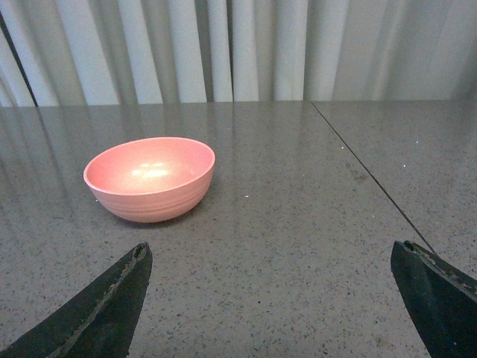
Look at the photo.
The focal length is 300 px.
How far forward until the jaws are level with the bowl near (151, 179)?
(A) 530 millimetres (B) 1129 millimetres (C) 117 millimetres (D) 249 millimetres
(D) 249 millimetres
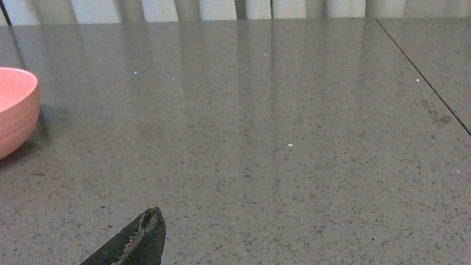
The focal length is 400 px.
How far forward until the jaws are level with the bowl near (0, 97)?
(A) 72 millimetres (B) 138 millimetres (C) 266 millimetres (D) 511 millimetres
(C) 266 millimetres
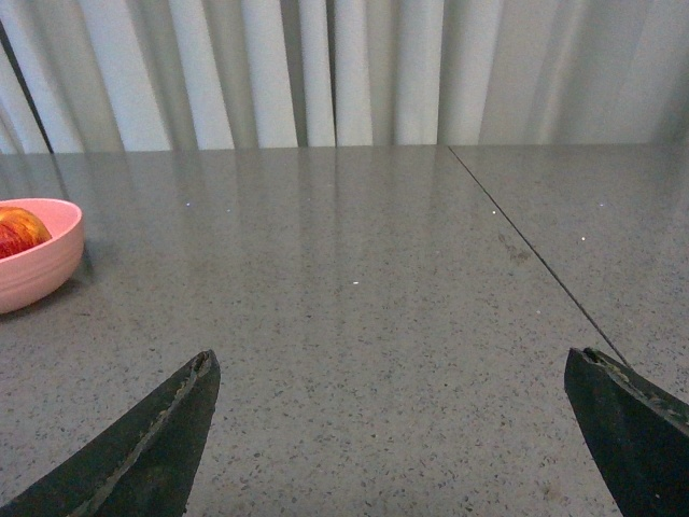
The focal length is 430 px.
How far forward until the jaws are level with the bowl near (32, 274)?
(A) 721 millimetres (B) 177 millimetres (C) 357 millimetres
(B) 177 millimetres
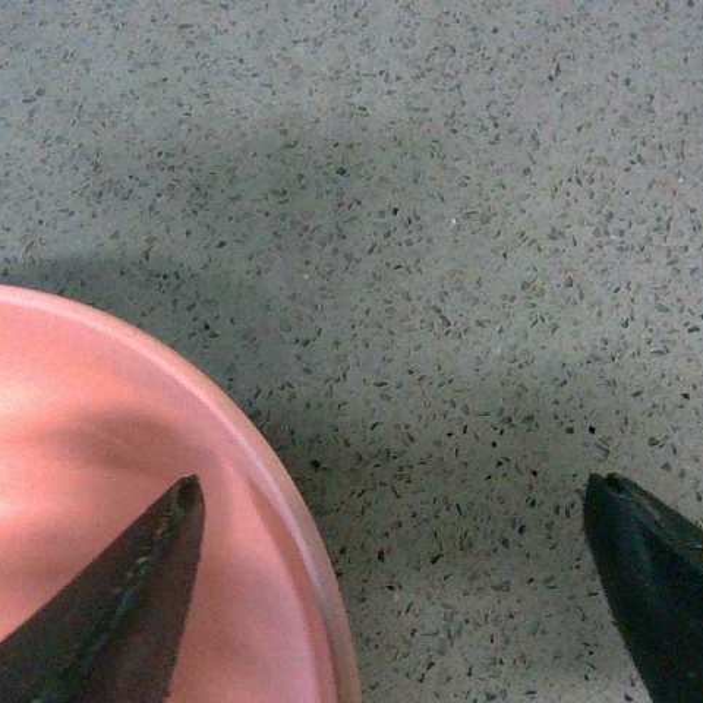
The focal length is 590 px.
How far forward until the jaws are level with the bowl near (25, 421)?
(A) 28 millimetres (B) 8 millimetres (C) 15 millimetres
(A) 28 millimetres
